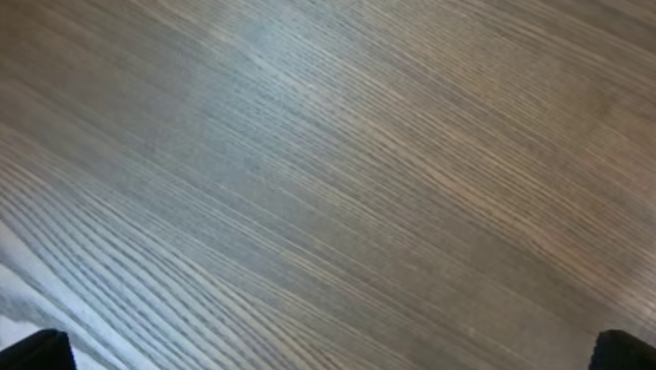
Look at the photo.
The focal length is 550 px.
(1) depth of pixel x=434, y=124
Answer in meters.
Solution: 0.327 meters
(2) I'd like the distance from the camera to pixel x=439, y=32. Answer in meters.
Solution: 0.326 meters
(3) camera to pixel x=625, y=256 distance pls
Answer in meters.
Solution: 0.312 meters
(4) Is distance camera to pixel x=9, y=118 smaller than 0.2 meters?
Solution: no
(5) Let me check the distance from pixel x=199, y=195 to pixel x=292, y=178. Answer in meters.
Solution: 0.061 meters
(6) If you measured straight from pixel x=9, y=118 to pixel x=315, y=362 with a ruler, what would you get? Answer in meters.
Solution: 0.263 meters
(7) How far away from the viewer does pixel x=292, y=178 sit? Answer in meters.
Solution: 0.341 meters
(8) How far does pixel x=439, y=32 sit from pixel x=625, y=256? Answer in meters.
Solution: 0.171 meters
